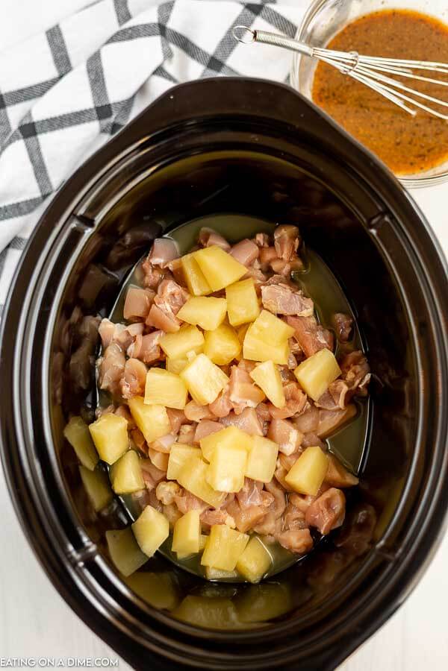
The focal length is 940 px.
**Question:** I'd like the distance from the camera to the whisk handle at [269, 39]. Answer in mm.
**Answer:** The camera is separated from the whisk handle at [269, 39] by 704 mm.

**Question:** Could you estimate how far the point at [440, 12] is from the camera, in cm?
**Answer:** The point at [440, 12] lies at roughly 75.5 cm from the camera.

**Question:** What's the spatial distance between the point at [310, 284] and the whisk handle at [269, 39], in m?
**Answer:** The 3D distance between the point at [310, 284] and the whisk handle at [269, 39] comes to 0.201 m.

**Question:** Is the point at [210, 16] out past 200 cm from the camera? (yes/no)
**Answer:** no

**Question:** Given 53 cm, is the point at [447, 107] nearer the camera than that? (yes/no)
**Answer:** no

